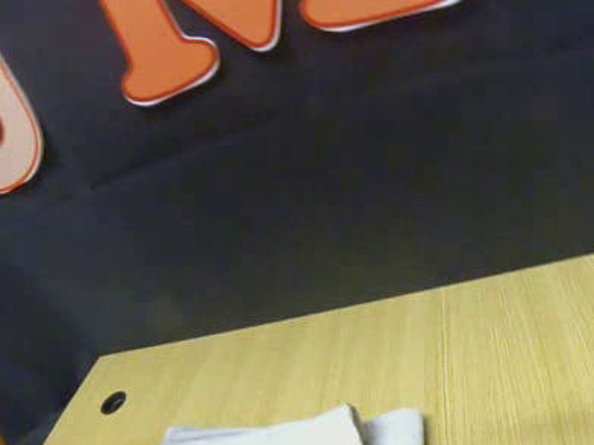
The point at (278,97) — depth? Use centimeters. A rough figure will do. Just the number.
51
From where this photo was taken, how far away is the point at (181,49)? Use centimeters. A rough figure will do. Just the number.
47
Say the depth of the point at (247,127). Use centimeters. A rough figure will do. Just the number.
53
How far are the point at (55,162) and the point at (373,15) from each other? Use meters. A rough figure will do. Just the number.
0.44
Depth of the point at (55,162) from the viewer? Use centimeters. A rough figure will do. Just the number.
59
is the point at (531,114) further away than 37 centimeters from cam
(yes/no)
yes
